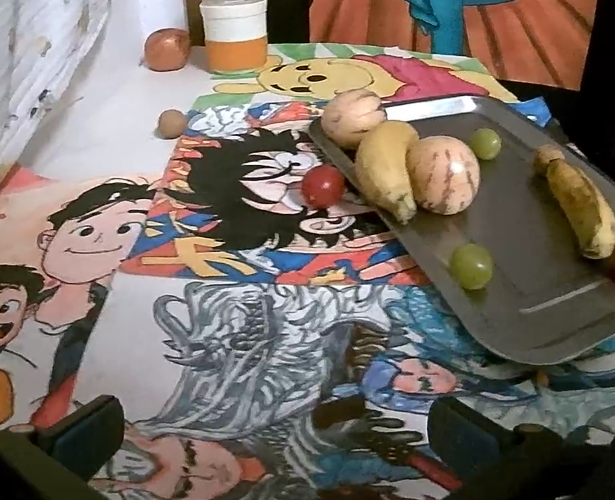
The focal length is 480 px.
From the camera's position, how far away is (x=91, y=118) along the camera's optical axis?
46.7 centimetres

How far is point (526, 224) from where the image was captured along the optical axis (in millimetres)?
305

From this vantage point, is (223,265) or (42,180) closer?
(223,265)

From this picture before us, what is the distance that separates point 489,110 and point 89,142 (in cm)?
39.0

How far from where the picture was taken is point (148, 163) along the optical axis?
377mm

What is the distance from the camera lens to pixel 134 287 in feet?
0.803

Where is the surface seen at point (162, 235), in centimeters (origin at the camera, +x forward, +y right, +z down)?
(29.2, -9.1, -1.0)

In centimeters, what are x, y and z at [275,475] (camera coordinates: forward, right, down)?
(16.5, -1.1, 8.5)

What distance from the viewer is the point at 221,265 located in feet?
0.871

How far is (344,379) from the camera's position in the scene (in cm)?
20.3

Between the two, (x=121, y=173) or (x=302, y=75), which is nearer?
(x=121, y=173)

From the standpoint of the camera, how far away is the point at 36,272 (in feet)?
0.866

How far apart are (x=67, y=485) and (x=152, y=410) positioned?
4.83 inches

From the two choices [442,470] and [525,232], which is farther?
[525,232]

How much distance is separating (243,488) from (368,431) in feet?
0.178

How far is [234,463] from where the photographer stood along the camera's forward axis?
0.554ft

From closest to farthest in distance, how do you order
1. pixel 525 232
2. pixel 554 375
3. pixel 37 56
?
pixel 554 375 < pixel 525 232 < pixel 37 56

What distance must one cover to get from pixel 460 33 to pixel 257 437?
887 mm

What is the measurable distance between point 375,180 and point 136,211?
0.544 feet

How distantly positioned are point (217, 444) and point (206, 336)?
2.37 inches

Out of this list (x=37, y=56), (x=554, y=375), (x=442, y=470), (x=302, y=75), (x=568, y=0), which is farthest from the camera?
(x=568, y=0)

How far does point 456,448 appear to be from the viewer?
112 millimetres

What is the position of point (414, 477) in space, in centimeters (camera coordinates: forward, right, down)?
(15.8, 4.1, 8.3)
